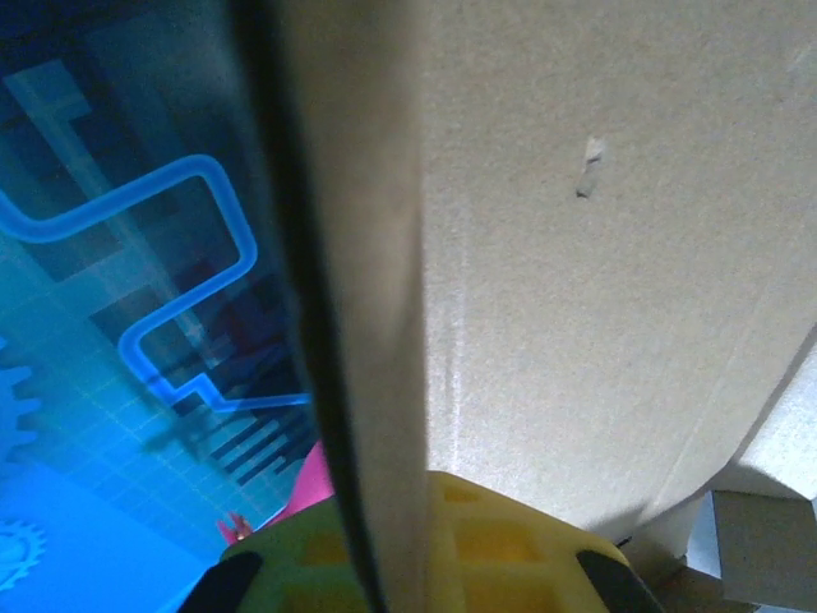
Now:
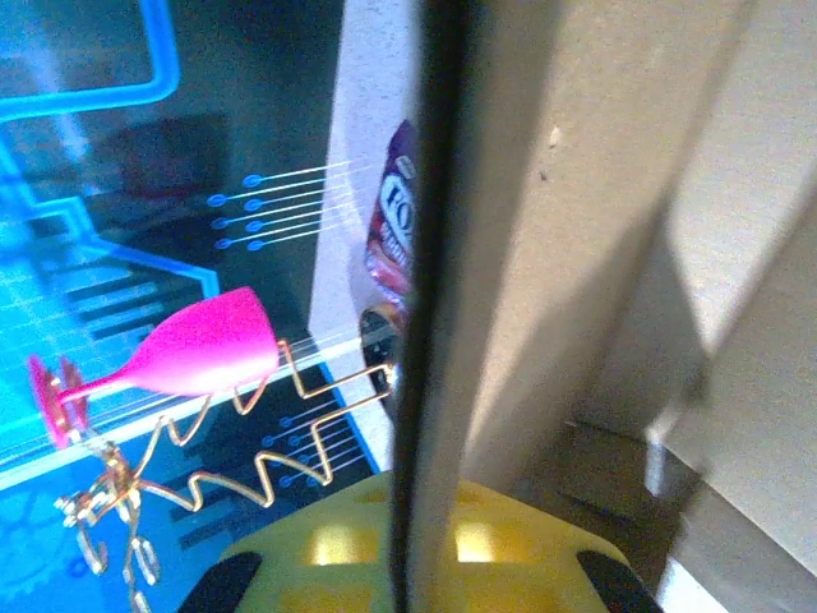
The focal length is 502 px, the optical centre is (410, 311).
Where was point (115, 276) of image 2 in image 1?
[245, 425]
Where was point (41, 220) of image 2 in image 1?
[181, 401]
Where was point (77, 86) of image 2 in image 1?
[188, 286]
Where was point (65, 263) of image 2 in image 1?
[206, 429]
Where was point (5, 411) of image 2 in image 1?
[185, 573]
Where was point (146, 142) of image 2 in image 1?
[244, 308]
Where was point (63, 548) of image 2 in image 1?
out of view
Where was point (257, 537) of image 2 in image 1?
on the gripper
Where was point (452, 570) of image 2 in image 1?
on the gripper
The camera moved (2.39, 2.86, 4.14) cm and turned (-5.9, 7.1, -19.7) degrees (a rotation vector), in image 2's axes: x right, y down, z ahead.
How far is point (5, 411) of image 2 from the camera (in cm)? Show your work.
Same point in image 1: (185, 573)
Lens distortion: small
Without the rotation = (185, 573) rotated by (5.9, -7.1, 19.7) degrees = (46, 425)
Parallax in x = 46 - 5 = 41 px
Pixels from centre = 46 - 410 = -364 px
Depth = (focal length * move right - pixels from centre * move ahead) / parallax = (502 * 2.39 - (-364) * 4.14) / 41 = (1199.78 - (-1506.96)) / 41 = 2706.74 / 41 = 66.0 cm
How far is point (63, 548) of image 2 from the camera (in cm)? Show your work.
Same point in image 1: out of view, so can't triangulate
Depth by eye ~ 69.6 cm
